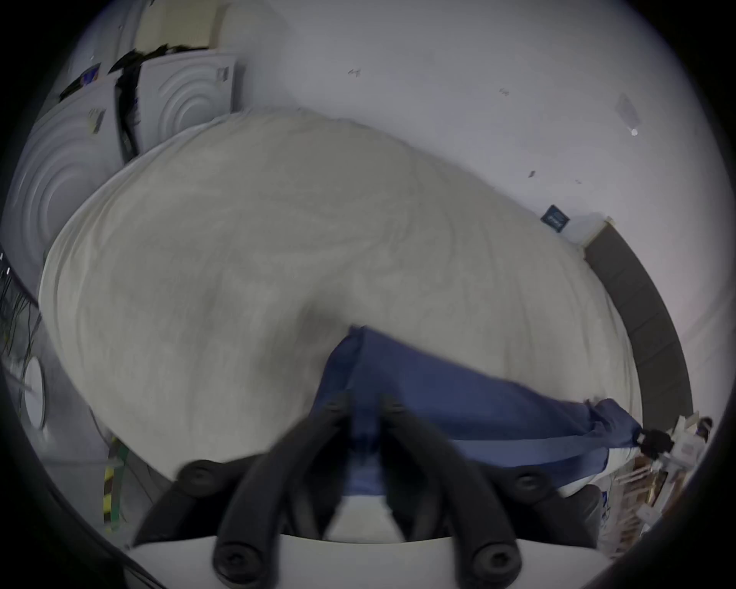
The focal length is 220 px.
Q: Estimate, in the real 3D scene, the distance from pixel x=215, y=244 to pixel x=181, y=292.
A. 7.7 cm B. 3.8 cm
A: A. 7.7 cm
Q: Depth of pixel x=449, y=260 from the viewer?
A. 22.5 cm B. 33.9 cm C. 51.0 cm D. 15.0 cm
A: B. 33.9 cm
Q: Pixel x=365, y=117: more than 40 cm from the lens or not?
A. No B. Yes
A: B. Yes
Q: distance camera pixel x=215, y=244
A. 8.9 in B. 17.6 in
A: A. 8.9 in
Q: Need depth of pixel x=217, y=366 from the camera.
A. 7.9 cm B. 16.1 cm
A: B. 16.1 cm
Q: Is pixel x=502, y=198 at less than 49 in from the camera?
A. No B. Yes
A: B. Yes
